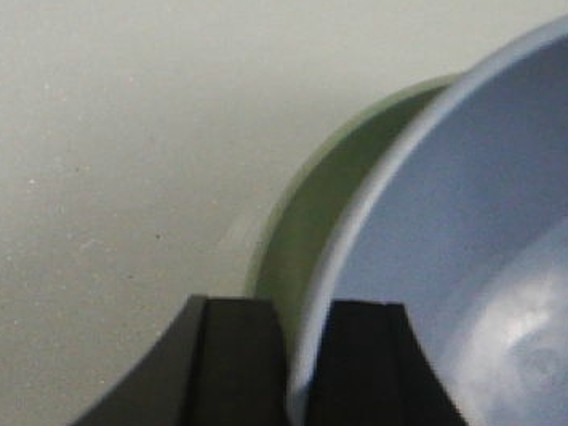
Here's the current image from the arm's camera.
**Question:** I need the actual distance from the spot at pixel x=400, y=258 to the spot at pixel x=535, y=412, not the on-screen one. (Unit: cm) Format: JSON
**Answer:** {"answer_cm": 4.7}

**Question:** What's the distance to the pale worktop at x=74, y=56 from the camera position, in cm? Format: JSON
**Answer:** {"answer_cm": 22.9}

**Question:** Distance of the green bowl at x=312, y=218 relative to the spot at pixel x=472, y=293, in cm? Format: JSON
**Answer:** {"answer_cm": 7.8}

